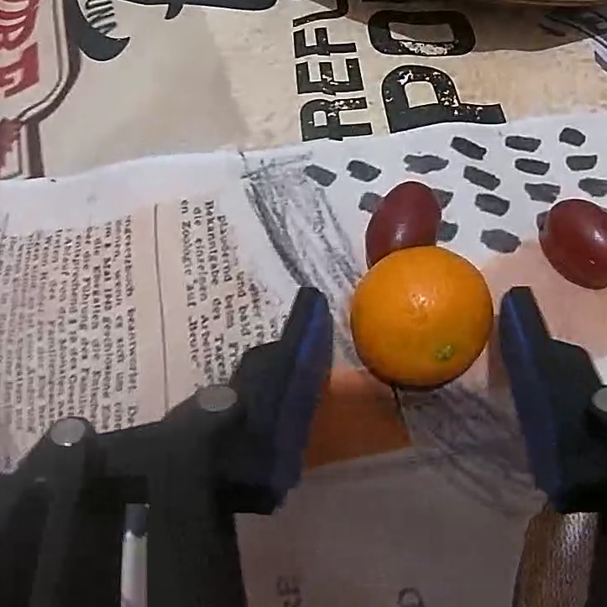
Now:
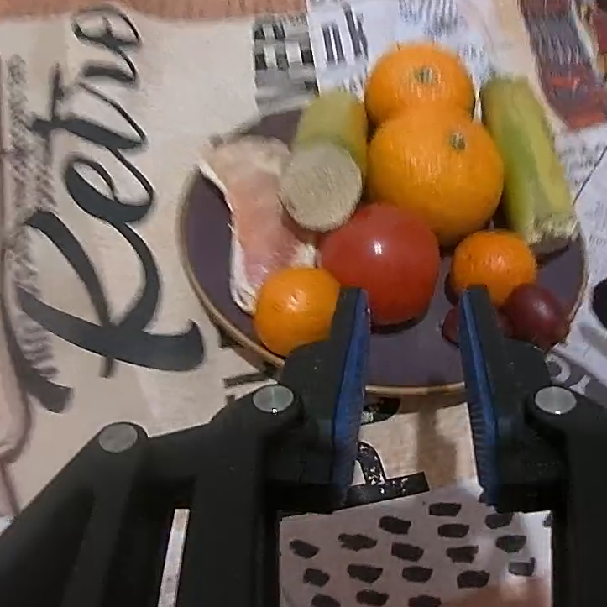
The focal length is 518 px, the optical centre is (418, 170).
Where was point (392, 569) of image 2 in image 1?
[464, 194]
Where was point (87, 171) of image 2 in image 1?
out of view
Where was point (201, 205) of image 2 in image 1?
out of view
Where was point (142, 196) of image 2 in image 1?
out of view
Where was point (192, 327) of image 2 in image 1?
out of view
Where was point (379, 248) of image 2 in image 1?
out of view
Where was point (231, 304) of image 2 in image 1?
out of view
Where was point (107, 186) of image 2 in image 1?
out of view
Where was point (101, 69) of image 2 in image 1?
out of view
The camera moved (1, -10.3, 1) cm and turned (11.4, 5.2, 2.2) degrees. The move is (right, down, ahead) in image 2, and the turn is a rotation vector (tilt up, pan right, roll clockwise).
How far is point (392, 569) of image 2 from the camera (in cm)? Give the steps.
In image 1: (464, 194)
Lens distortion: too large to triangulate
Estimated depth ≈ 14.1 cm
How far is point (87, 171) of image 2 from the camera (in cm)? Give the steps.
In image 1: out of view, so can't triangulate
Estimated depth ≈ 23.6 cm
